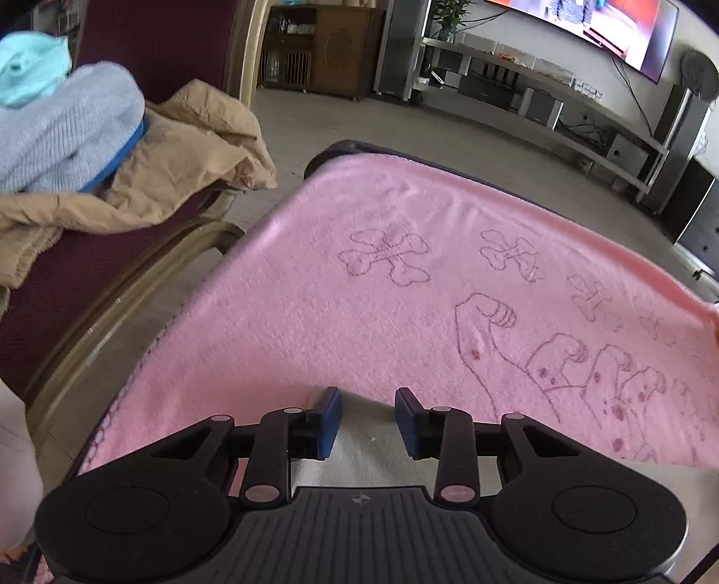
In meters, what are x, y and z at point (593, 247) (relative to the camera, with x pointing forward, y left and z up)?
(0.310, -0.264, 0.079)

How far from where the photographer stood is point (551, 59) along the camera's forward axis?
1.270 meters

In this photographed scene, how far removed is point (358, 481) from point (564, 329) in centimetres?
19.2

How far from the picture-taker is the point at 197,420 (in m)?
0.145

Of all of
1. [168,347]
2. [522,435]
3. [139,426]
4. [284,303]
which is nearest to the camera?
[522,435]

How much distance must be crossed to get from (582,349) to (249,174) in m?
0.287

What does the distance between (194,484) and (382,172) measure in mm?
330

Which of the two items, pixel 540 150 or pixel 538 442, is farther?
pixel 540 150

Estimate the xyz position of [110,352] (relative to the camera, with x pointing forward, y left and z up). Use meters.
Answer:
(0.161, 0.155, -0.023)

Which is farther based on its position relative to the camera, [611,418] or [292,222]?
[292,222]

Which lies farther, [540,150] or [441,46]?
[540,150]

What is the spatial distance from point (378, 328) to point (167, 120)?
8.48 inches

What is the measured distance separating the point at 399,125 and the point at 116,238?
1665mm

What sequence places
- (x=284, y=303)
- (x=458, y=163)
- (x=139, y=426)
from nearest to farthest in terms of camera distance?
1. (x=139, y=426)
2. (x=284, y=303)
3. (x=458, y=163)

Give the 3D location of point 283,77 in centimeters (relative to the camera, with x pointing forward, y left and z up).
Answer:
(169.4, 50.9, 153.3)

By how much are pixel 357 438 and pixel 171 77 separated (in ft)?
1.107

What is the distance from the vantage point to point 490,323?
0.215 m

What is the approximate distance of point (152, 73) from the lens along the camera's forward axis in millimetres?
211

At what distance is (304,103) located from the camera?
62.87 inches

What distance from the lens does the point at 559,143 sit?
63.37 inches

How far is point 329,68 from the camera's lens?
158.1 centimetres

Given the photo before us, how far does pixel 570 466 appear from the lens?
2.40 inches

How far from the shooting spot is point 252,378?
0.166 metres
